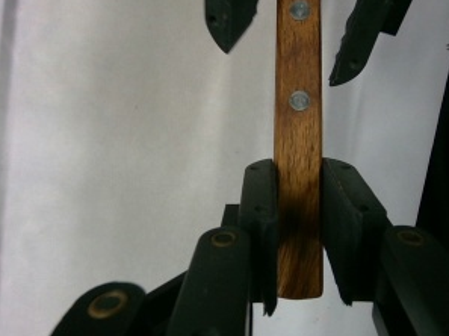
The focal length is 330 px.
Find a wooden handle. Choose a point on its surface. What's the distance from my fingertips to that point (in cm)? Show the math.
Where the fingertips would meet: pixel (298, 185), depth: about 11.4 cm
Wooden handle: pixel (298, 58), depth: about 8.4 cm
Forward = object depth - fingertip depth = 8.4 - 11.4 = -3.0 cm
Right of the fingertips: about -0.2 cm
Down from the fingertips: about -3.4 cm
Total distance = sqrt(forward^2 + right^2 + down^2) = sqrt((-3.0)^2 + (-0.2)^2 + (-3.4)^2) = 4.5 cm
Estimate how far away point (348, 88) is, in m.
0.152
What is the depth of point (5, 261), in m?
0.178
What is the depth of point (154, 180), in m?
0.165
